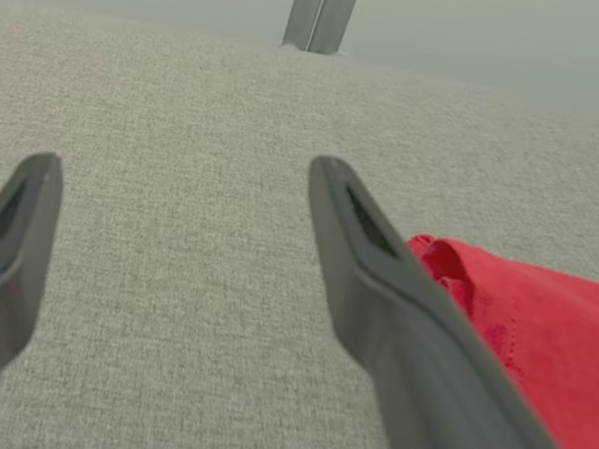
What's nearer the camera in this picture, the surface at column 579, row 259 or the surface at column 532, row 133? The surface at column 579, row 259
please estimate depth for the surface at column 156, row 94 33.9 cm
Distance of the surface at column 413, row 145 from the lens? 37.1 cm
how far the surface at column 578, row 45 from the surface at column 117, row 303 75.4 cm
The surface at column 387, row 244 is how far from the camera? 9.0 cm
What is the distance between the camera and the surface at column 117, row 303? 22.6 cm
